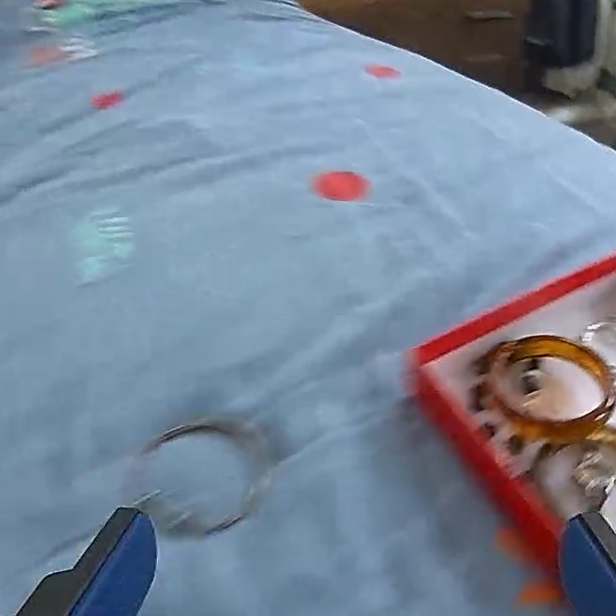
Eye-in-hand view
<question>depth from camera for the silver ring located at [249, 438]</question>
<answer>~30.1 centimetres.</answer>
